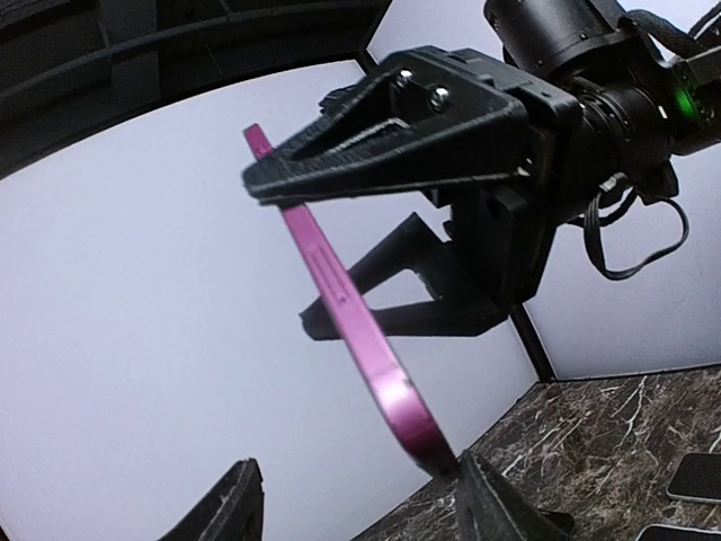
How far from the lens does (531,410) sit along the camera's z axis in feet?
2.318

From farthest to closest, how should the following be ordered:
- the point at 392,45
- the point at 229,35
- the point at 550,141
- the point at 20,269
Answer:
the point at 229,35, the point at 392,45, the point at 20,269, the point at 550,141

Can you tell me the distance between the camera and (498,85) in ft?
0.344

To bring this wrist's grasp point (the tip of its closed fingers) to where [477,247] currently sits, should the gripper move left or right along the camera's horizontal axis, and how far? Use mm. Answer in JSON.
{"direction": "right", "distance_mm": 49}

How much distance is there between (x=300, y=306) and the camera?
2.328 feet

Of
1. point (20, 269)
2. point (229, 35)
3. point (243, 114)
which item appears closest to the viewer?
point (20, 269)

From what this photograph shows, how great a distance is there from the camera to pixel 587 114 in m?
0.128

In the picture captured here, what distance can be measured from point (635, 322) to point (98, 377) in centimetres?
98.1

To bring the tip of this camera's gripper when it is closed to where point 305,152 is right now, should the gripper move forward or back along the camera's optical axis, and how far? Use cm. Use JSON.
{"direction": "forward", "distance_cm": 1.9}

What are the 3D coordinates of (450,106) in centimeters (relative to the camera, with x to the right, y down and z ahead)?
(2.8, -4.7, 10.1)

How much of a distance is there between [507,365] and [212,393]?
25.22 inches

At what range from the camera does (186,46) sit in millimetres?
2517

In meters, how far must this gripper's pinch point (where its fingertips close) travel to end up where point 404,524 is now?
0.612

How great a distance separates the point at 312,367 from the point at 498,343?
438 millimetres

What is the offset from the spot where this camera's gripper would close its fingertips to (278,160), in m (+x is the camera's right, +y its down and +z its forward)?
(-0.023, -0.086, 0.015)

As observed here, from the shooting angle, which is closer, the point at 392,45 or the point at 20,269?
the point at 20,269

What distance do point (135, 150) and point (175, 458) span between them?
1.929 ft

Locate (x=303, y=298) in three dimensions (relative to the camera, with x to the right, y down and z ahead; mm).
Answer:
(-89, 48, 716)

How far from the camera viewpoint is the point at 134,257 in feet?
2.051

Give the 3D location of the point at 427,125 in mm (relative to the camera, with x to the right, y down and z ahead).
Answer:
(21, -40, 99)

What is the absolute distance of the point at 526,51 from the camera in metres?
0.160

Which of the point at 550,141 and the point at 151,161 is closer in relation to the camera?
the point at 550,141

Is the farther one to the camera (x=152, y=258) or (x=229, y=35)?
(x=229, y=35)

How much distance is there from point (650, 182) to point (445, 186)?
0.454ft

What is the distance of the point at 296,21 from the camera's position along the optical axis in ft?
9.183

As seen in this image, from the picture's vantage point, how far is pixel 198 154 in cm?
71.6

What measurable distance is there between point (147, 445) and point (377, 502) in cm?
43.6
